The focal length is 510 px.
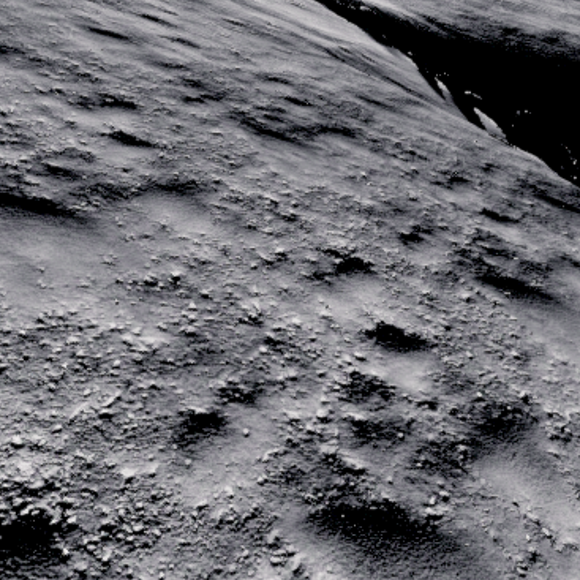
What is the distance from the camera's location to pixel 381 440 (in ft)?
14.0

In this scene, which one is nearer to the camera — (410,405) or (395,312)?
(410,405)

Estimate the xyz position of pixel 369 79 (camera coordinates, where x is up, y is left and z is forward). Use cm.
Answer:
(527, -195, 1207)

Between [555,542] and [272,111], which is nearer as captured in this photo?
[555,542]

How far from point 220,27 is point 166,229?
849 centimetres

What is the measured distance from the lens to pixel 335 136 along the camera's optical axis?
8630 mm

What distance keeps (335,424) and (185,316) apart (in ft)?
5.02

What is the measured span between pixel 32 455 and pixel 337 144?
263 inches

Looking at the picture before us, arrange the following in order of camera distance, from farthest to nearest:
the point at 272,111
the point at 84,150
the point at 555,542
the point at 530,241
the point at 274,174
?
the point at 272,111 → the point at 530,241 → the point at 274,174 → the point at 84,150 → the point at 555,542

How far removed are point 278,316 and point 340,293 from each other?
895mm

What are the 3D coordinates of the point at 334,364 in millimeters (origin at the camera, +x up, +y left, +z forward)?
(-621, -380, 4692)

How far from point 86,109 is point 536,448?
6.45 metres

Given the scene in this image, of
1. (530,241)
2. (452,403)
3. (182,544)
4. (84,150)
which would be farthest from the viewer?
(530,241)

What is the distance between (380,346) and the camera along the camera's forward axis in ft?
16.6

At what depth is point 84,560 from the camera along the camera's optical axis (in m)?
2.97

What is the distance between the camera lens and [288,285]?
17.3 ft

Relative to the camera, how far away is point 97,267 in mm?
4514

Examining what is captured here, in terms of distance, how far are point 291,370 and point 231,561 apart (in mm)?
1565

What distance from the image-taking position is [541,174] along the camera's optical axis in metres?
10.8

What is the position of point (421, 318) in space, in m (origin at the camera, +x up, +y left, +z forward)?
(-0.26, -1.39, 5.62)

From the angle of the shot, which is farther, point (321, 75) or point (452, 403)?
point (321, 75)

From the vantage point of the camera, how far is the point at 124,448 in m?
3.48

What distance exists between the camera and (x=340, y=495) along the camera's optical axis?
3.81m
